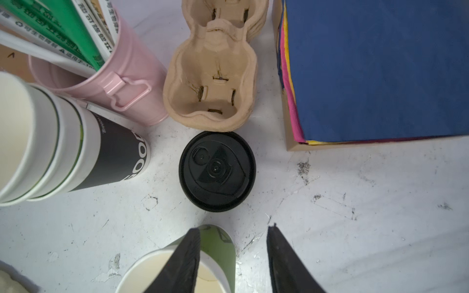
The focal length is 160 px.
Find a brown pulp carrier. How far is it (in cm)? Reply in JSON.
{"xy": [210, 83], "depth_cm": 23.4}
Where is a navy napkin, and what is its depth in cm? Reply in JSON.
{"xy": [375, 68], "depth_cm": 17.3}
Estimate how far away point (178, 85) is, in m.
0.20
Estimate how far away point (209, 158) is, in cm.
18.9
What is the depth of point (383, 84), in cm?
16.9
